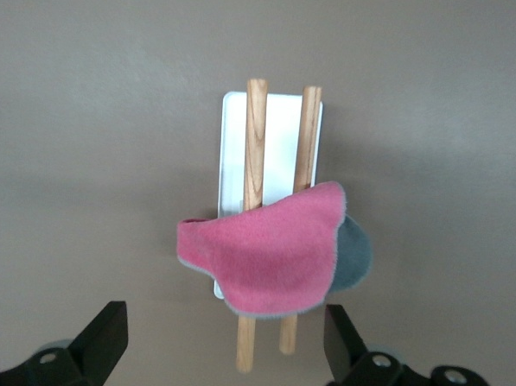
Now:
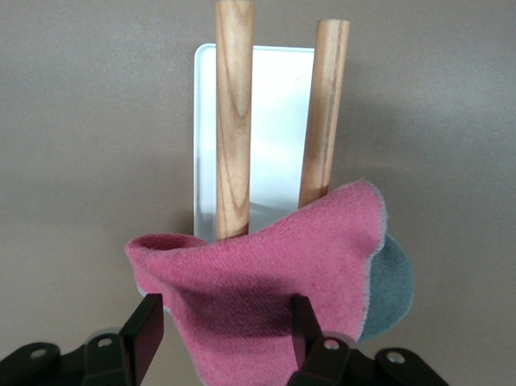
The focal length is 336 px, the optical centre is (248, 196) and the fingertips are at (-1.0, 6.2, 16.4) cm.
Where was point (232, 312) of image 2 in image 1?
[251, 255]
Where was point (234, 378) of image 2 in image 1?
[251, 299]
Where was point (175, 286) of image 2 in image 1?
[216, 240]
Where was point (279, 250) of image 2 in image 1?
[280, 216]
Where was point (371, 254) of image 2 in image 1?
[337, 225]
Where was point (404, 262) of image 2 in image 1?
[363, 238]
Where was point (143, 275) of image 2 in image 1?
[187, 245]
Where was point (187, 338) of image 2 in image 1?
[222, 276]
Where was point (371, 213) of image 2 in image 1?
[335, 199]
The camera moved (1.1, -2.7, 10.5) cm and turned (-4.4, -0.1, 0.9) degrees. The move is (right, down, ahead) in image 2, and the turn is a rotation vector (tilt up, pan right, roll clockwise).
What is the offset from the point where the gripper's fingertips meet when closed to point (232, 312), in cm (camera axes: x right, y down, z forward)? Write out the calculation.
Same point in image 1: (251, 255)
Lens distortion: small
Without the rotation = (251, 255) rotated by (4.4, 0.1, -0.9) degrees = (252, 229)
Disparity in y = 229 - 312 = -83 px
Pixels from centre = 229 - 196 = 33 px
Depth = (focal length × move down - pixels from centre × move ahead) / disparity = (336 × (-2.7) - 33 × 10.5) / (-83) = (-907.2 - 346.5) / (-83) = -1253.7 / (-83) = 15.1 cm
Right of the camera = (x - centre x) × depth / focal length = (232 - 248) × 15.1 / 336 = -0.7 cm
Down from the camera = (y - centre y) × depth / focal length = (312 - 196) × 15.1 / 336 = 5.2 cm
Offset = (right, down, depth) - fingertips = (-0.7, 5.2, 15.1) - (-1.0, 6.2, 16.4) = (0.3, -1.0, -1.3) cm
Would the fingertips close on that exact spot? maybe
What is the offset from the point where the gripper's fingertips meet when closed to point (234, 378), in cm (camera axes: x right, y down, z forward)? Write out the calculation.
Same point in image 1: (251, 299)
Lens distortion: small
Without the rotation = (251, 299) rotated by (4.4, 0.1, -0.9) degrees = (253, 271)
Disparity in y = 271 - 378 = -107 px
Pixels from centre = 271 - 196 = 75 px
Depth = (focal length × move down - pixels from centre × move ahead) / disparity = (336 × (-2.7) - 75 × 10.5) / (-107) = (-907.2 - 787.5) / (-107) = -1694.7 / (-107) = 15.8 cm
Right of the camera = (x - centre x) × depth / focal length = (234 - 248) × 15.8 / 336 = -0.7 cm
Down from the camera = (y - centre y) × depth / focal length = (378 - 196) × 15.8 / 336 = 8.6 cm
Offset = (right, down, depth) - fingertips = (-0.7, 8.6, 15.8) - (-1.0, 6.2, 16.4) = (0.3, 2.4, -0.6) cm
Would the fingertips close on that exact spot? no
